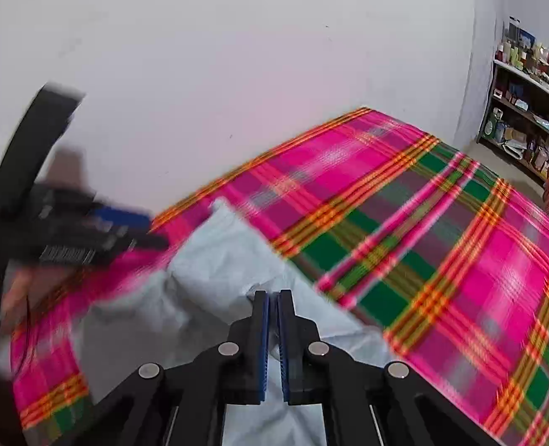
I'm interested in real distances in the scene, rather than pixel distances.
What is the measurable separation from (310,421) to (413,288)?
0.453ft

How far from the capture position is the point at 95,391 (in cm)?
16.1

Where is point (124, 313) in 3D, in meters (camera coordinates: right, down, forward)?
(-0.150, 0.090, 0.215)

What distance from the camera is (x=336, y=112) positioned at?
1.531 ft

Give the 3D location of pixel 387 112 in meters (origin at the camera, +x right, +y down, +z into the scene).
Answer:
(0.292, -0.288, 0.582)

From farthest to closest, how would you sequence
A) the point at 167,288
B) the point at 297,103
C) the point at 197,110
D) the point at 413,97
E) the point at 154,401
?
the point at 413,97 > the point at 297,103 > the point at 197,110 > the point at 167,288 > the point at 154,401

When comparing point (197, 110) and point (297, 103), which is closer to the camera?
point (197, 110)

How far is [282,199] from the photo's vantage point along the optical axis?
1.000 ft

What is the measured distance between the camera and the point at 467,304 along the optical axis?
171 millimetres

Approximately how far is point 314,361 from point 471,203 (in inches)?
11.20

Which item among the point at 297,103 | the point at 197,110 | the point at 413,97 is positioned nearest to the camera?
the point at 197,110

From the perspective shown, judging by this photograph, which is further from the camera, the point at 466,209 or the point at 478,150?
the point at 478,150

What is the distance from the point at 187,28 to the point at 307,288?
30.6cm

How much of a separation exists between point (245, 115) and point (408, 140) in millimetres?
249

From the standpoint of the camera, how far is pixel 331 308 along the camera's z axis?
0.646 ft

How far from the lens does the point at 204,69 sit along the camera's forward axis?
267 mm

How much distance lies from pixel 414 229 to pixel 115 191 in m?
0.35

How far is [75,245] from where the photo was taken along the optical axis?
0.436ft

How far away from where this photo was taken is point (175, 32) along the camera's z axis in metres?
0.21

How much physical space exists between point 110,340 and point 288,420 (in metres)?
0.18

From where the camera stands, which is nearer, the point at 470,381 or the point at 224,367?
the point at 224,367

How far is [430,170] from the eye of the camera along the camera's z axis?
29.1 centimetres

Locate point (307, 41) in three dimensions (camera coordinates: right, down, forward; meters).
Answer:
(0.052, -0.283, 0.327)
